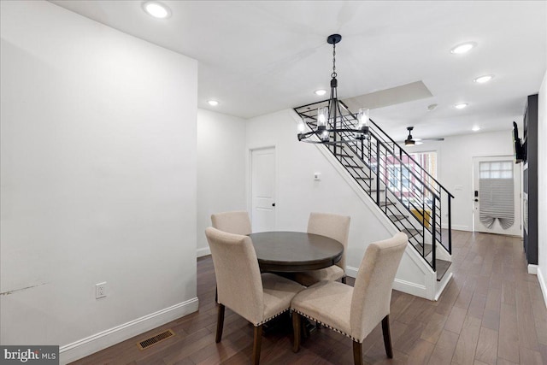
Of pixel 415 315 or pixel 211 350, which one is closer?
pixel 211 350

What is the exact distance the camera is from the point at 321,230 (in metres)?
2.85

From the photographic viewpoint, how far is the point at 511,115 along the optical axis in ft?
15.0

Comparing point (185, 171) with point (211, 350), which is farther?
point (185, 171)

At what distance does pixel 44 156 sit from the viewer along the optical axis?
67.1 inches

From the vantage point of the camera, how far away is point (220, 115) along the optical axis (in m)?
4.50

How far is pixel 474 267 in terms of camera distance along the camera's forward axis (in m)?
3.73

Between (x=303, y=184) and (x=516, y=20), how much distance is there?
2.83m

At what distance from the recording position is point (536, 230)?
11.3 feet

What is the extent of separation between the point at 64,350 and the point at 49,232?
88cm

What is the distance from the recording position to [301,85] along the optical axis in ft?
10.5

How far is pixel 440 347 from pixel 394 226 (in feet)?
4.40

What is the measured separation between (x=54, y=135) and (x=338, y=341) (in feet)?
8.91

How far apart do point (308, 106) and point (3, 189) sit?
11.9 ft

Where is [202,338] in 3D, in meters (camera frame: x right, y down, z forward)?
(-0.61, 1.34, 2.08)

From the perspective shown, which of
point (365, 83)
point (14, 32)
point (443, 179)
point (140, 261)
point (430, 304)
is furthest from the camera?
point (443, 179)

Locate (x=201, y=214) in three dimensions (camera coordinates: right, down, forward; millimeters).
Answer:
(-1254, 549, 4203)

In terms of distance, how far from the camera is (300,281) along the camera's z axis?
233 centimetres

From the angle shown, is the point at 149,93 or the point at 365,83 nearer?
the point at 149,93

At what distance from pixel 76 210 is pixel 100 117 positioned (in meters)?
0.75

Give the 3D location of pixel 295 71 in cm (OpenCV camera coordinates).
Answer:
(25, -127, 278)

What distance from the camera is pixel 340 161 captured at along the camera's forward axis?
3.62m

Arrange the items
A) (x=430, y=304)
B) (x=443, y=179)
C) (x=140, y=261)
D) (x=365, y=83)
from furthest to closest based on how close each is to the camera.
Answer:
(x=443, y=179) > (x=365, y=83) > (x=430, y=304) > (x=140, y=261)
